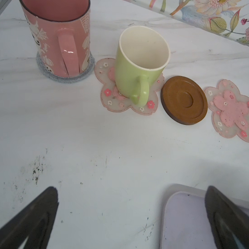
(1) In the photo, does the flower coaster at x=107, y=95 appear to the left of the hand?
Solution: Yes.
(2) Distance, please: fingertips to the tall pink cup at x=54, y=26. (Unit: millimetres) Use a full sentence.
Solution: Measured from the fingertips, the tall pink cup at x=54, y=26 is 198 mm away.
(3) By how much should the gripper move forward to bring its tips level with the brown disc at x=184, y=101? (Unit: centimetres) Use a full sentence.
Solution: To be level with the brown disc at x=184, y=101, the gripper must still advance 24.7 cm.
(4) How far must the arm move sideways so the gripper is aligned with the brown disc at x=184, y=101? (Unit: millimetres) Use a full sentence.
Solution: Compared with the fingertips, the brown disc at x=184, y=101 sits off to the side by 120 mm right.
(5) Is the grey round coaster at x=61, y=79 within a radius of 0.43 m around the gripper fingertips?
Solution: Yes.
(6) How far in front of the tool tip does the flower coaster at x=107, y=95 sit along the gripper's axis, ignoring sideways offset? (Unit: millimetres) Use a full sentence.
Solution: Only counting the approach direction, the flower coaster at x=107, y=95 is forward of the fingertip plane by 221 mm.
